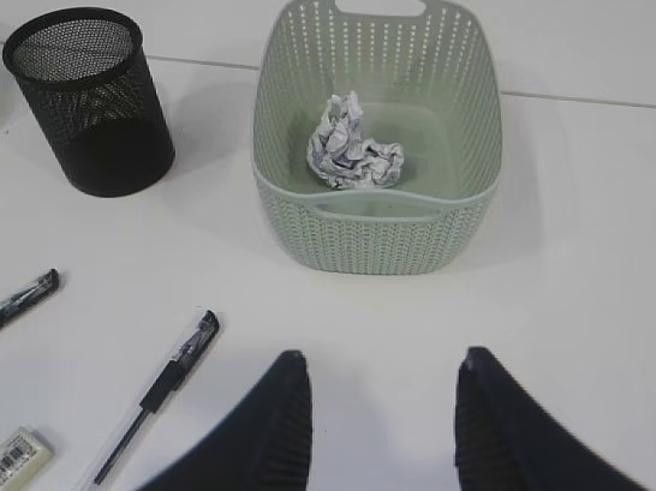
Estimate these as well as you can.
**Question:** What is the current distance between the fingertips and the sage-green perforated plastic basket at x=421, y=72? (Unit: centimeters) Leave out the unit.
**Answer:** 40.3

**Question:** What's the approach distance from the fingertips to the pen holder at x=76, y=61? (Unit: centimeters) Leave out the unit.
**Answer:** 34.4

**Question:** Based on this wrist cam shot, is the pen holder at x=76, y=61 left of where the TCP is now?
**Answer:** Yes.

